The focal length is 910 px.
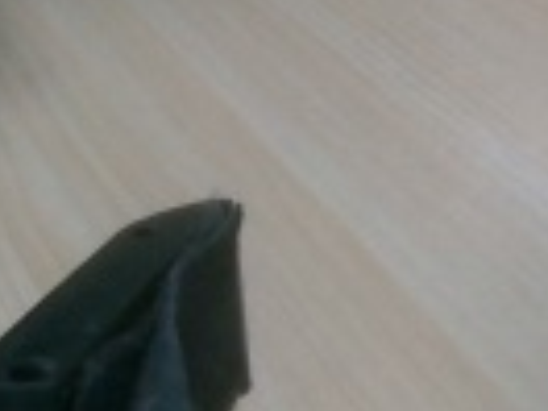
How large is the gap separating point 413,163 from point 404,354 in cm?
4.6

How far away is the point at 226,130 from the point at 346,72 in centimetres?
3.3

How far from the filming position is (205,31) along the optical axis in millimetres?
258

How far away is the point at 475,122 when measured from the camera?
0.657 ft

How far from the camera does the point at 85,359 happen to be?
0.07 meters

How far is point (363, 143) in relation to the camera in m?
0.21

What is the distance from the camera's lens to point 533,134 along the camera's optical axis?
191mm

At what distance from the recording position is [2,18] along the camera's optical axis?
0.30 m

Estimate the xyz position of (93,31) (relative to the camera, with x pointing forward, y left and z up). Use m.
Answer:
(0.280, 0.050, 0.051)

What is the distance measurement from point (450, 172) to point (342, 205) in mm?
26

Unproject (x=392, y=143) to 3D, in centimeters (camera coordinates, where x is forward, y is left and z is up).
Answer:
(20.8, -2.7, 1.4)

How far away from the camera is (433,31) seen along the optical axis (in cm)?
22.1

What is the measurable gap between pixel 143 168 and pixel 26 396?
173 millimetres

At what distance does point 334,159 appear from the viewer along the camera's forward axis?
0.700 ft

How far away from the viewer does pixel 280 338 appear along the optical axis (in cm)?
19.4

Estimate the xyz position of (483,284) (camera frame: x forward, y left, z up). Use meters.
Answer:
(0.178, -0.042, -0.016)

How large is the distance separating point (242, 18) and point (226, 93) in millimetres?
26

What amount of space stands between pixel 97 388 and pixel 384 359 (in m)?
0.12
